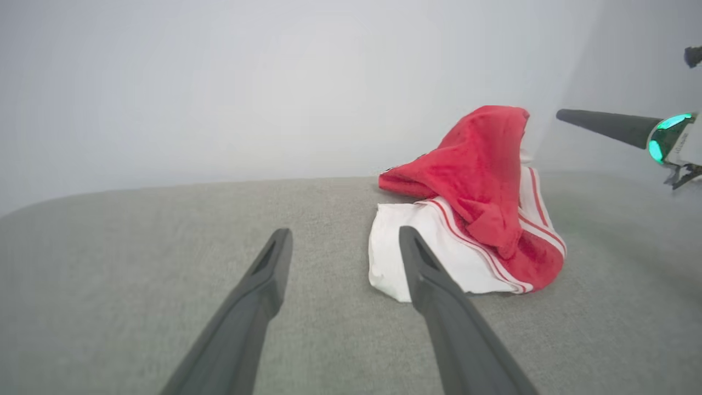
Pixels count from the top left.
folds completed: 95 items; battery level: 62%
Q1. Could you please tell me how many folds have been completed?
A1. 95 items

Q2. From the camera, how far is the point located at (482, 186)? (in mm) Roughly is fine. Digits only.
A2. 275

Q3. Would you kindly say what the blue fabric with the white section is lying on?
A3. The fabric is red, not blue; it's on a grey surface.

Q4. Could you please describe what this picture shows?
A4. A crumpled red and white cloth lies on a grey surface in front of a pale wall, with two dark gripper fingers in the foreground and part of a dark and white device with teal lights at the right.

Q5. State how much farther from the camera the surface at (208, 56) is than the surface at (388, 296). (in mm) Roughly is fine. Digits only.
A5. 193

Q6. Find the depth of the surface at (114, 299). (in mm) Roughly is fine. Digits only.
A6. 202

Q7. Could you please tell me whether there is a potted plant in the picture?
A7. No, there isn't.

Q8. From the camera, how far is the surface at (228, 247)? (in mm) Roughly is fine. Digits only.
A8. 253

